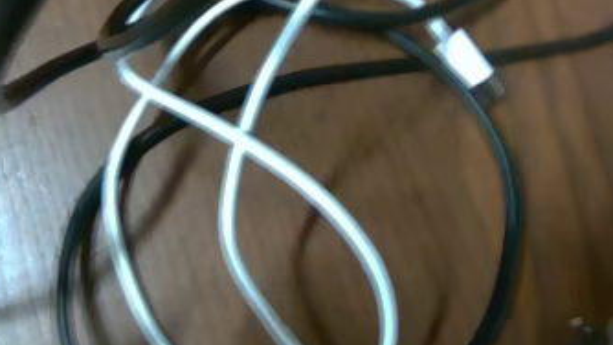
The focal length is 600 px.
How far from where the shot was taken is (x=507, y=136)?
0.635 feet

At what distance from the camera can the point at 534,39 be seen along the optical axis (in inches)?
7.86

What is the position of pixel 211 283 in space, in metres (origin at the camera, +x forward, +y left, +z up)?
(0.175, 0.028, -0.033)

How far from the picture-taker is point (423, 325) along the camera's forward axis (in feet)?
0.595

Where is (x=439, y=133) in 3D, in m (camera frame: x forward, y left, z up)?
(0.191, -0.041, 0.012)

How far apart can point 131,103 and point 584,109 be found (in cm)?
14.4

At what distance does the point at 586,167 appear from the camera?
0.195 m

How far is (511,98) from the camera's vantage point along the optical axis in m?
0.196

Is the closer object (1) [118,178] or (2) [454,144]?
(1) [118,178]

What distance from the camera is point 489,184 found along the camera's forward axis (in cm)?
19.0

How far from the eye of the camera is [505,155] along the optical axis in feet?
0.612

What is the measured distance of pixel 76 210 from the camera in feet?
0.552

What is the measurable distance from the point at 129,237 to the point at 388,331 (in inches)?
3.12

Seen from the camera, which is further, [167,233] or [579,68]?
[579,68]

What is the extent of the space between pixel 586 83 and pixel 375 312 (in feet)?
0.334

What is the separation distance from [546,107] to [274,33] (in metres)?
0.090

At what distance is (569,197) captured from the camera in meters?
0.193

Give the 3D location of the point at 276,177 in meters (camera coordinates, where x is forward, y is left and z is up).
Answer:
(0.182, 0.010, -0.001)

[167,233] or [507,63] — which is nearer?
[167,233]

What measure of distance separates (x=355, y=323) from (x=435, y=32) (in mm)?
92

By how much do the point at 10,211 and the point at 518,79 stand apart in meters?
0.163
